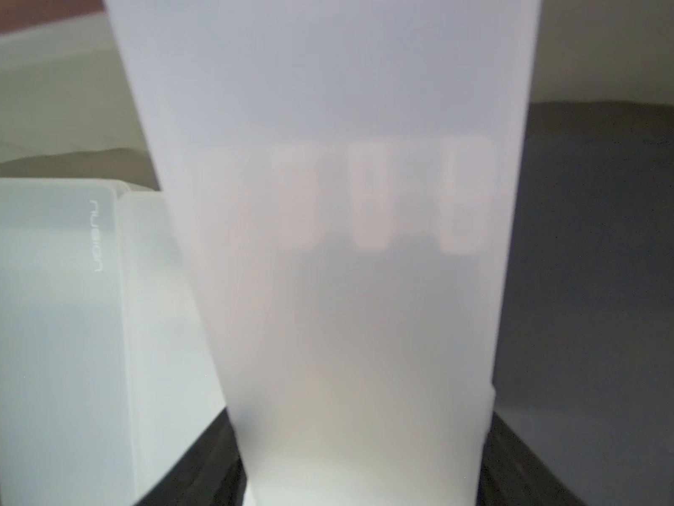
<question>Can you tell how far the point at (x=17, y=378) is from the camera in millimeters? Format: JSON</question>
<answer>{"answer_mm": 129}</answer>
<question>Depth reading at the point at (x=576, y=264) in millimeters? Format: JSON</question>
<answer>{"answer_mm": 111}</answer>
<question>How much further away from here is the point at (x=21, y=407) than the point at (x=665, y=233) in millimeters? Format: JSON</question>
<answer>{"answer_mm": 26}</answer>
<question>Does the gap between the lens and the point at (x=603, y=281) exceed 80 millimetres? Format: JSON</question>
<answer>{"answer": true}</answer>
<question>Range to the point at (x=504, y=341) in millimeters? Format: JSON</question>
<answer>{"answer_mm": 119}</answer>
<question>Estimate the camera's range to the point at (x=605, y=302). I need it in millimeters. Format: JSON</question>
<answer>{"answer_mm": 112}</answer>
